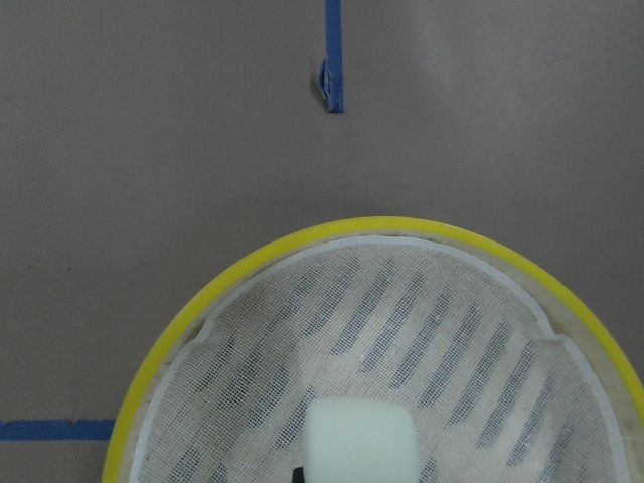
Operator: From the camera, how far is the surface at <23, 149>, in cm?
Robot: 26.2 cm.
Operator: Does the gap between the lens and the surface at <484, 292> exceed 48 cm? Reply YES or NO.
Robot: NO.
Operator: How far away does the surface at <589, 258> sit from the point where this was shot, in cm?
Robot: 26.5 cm.
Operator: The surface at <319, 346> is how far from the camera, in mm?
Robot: 220 mm.
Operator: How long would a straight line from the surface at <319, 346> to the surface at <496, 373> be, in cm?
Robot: 8.5 cm.
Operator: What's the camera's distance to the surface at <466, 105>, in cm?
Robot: 28.3 cm.
